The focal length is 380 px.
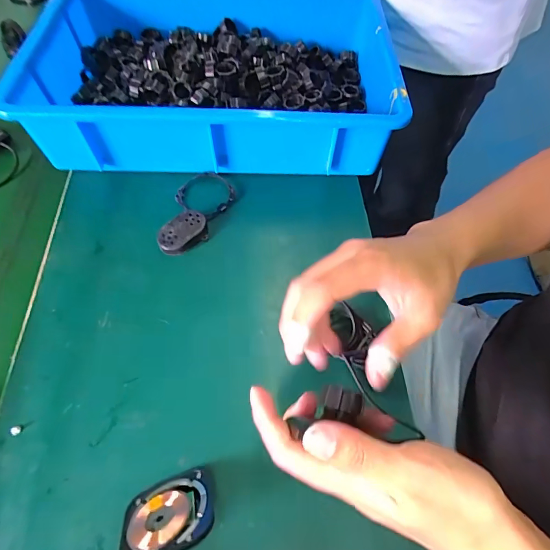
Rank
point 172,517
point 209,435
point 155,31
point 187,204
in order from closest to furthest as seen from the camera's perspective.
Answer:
point 172,517 → point 209,435 → point 187,204 → point 155,31

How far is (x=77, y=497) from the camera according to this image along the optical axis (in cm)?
29.2

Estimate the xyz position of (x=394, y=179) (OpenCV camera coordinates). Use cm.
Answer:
(24.5, -19.5, 75.4)

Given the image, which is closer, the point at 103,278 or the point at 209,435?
the point at 209,435

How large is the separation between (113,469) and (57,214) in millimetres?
274

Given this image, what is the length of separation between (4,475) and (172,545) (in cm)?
14.9

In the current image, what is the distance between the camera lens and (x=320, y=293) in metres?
0.216

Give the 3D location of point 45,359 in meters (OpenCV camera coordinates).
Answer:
(-0.198, 0.073, 0.342)

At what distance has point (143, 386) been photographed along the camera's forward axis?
327mm

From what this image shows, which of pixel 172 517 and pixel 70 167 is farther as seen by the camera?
pixel 70 167

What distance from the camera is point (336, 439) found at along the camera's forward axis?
0.187 m

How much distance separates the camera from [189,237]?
39.3cm

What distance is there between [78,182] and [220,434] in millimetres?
326

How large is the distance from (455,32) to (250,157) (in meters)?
0.339

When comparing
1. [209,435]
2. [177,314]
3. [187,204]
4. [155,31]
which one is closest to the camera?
[209,435]

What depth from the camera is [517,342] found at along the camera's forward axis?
1.124 ft

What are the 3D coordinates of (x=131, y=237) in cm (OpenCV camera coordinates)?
(-14.8, -4.0, 39.8)

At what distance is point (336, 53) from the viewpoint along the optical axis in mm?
538

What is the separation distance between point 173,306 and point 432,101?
19.72 inches

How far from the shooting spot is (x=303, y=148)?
0.410m

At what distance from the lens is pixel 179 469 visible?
29.9 centimetres

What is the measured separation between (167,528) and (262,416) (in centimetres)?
10.8

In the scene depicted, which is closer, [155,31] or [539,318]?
[539,318]
